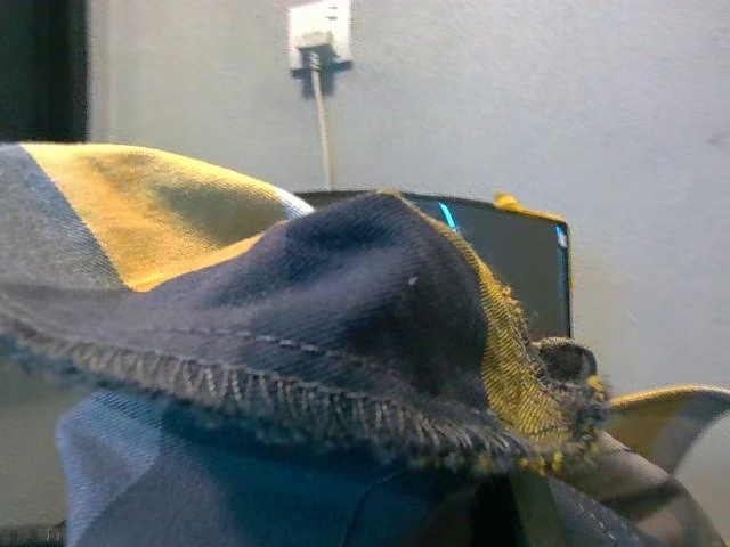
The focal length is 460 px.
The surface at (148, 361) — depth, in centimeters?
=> 6.6
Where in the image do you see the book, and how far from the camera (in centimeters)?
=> Book not found.
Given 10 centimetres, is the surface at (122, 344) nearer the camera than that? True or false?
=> True.
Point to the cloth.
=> (343, 343)
